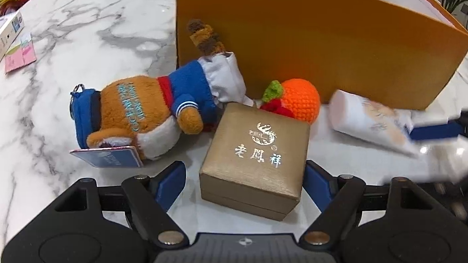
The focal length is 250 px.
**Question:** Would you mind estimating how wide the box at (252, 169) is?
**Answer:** To grasp the box at (252, 169), the gripper must open about 5.7 cm.

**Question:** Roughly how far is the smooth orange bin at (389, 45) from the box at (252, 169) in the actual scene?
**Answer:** The 3D distance between the smooth orange bin at (389, 45) and the box at (252, 169) comes to 15.6 cm.

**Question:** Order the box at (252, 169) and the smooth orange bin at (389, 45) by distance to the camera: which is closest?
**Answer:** Of the box at (252, 169) and the smooth orange bin at (389, 45), the camera is closer to the box.

